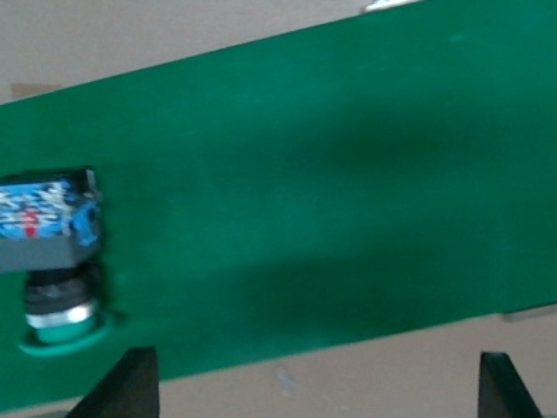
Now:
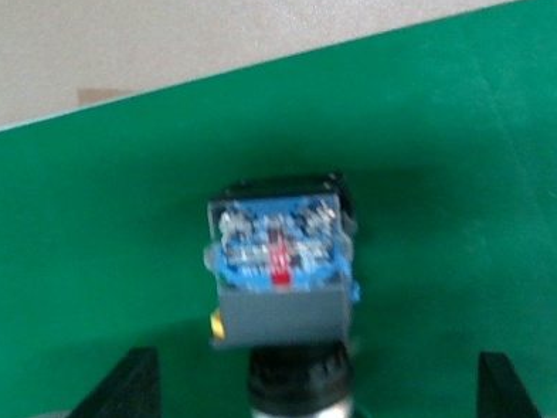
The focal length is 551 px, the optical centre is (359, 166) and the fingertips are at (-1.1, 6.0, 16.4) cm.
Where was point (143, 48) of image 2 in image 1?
[59, 53]
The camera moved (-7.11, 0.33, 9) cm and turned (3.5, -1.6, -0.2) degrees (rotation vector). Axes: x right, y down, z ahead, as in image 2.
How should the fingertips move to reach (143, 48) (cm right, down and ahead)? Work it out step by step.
Match in image 1: (59, 53)
Lens distortion: small
Without the rotation = (59, 53) rotated by (-3.5, 1.6, 0.2) degrees = (82, 88)
Disparity in x = 82 − 143 = -61 px
Pixels from centre = 82 − 359 = -277 px
Depth = (focal length × move right − pixels from centre × move ahead) ÷ disparity = (551 × (-7.11) − (-277) × 9) ÷ (-61) = (-3917.61 − (-2493)) ÷ (-61) = -1424.61 ÷ (-61) = 23.4 cm
Right of the camera = (x − centre x) × depth ÷ focal length = (143 − 359) × 23.4 ÷ 551 = -9.2 cm
Down from the camera = (y − centre y) × depth ÷ focal length = (48 − 166) × 23.4 ÷ 551 = -5.0 cm
From the fingertips = (right, down, depth) − fingertips = (-9.2, -5.0, 23.4) − (-1.1, 6.0, 16.4) = (-8.1, -11.0, 7.0) cm
Is that point where the fingertips would close? no
